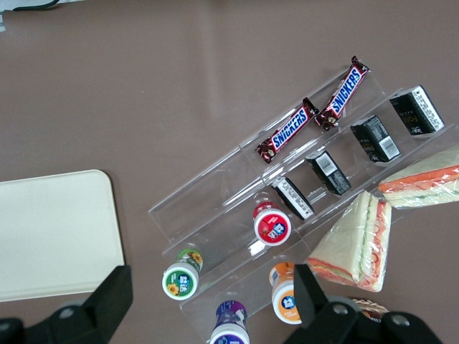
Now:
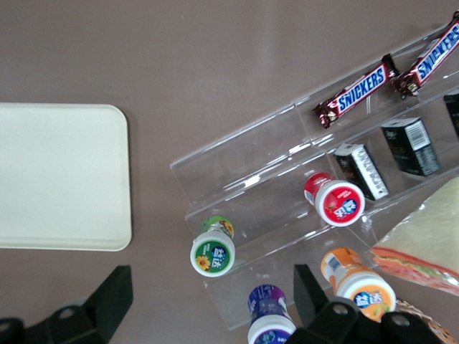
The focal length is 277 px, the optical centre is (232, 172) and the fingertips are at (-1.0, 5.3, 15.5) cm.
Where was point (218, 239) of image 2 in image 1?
[182, 269]
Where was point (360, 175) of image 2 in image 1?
[288, 202]
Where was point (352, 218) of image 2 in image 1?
[283, 237]
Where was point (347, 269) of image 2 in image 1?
[279, 279]
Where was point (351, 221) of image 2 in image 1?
[282, 240]
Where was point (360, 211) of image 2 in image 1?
[288, 231]
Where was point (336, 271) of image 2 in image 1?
[274, 282]
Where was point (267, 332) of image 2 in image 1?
[220, 338]
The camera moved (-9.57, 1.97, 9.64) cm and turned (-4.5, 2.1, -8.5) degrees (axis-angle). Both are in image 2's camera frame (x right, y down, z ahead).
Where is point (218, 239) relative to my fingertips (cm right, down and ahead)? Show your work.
Match in image 1: (182, 269)
Lens distortion: small
Corrected for the turn = (182, 269) rotated by (4.5, -2.1, 8.5) degrees = (161, 237)
Shift in x = 161 − 218 = -57 px
Pixels from centre = 161 − 232 = -71 px
Depth = (focal length × move right − pixels from centre × move ahead) / shift = (277 × (-9.57) − (-71) × 9.64) / (-57) = (-2650.89 − (-684.44)) / (-57) = -1966.45 / (-57) = 34.5 cm
Right of the camera = (x − centre x) × depth / focal length = (218 − 232) × 34.5 / 277 = -1.7 cm
Down from the camera = (y − centre y) × depth / focal length = (239 − 172) × 34.5 / 277 = 8.3 cm
Offset = (right, down, depth) − fingertips = (-1.7, 8.3, 34.5) − (-1.0, 5.3, 15.5) = (-0.7, 3.0, 19.0) cm
Between the fingers? no
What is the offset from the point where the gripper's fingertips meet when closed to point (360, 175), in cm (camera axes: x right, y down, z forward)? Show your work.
Match in image 1: (288, 202)
Lens distortion: small
Corrected for the turn = (288, 202) rotated by (4.5, -2.1, 8.5) degrees = (274, 187)
Shift in x = 274 − 360 = -86 px
Pixels from centre = 274 − 232 = 42 px
Depth = (focal length × move right − pixels from centre × move ahead) / shift = (277 × (-9.57) − 42 × 9.64) / (-86) = (-2650.89 − 404.88) / (-86) = -3055.77 / (-86) = 35.5 cm
Right of the camera = (x − centre x) × depth / focal length = (360 − 232) × 35.5 / 277 = 16.4 cm
Down from the camera = (y − centre y) × depth / focal length = (175 − 172) × 35.5 / 277 = 0.4 cm
Offset = (right, down, depth) − fingertips = (16.4, 0.4, 35.5) − (-1.0, 5.3, 15.5) = (17.4, -4.9, 20.0) cm
Between the fingers? no
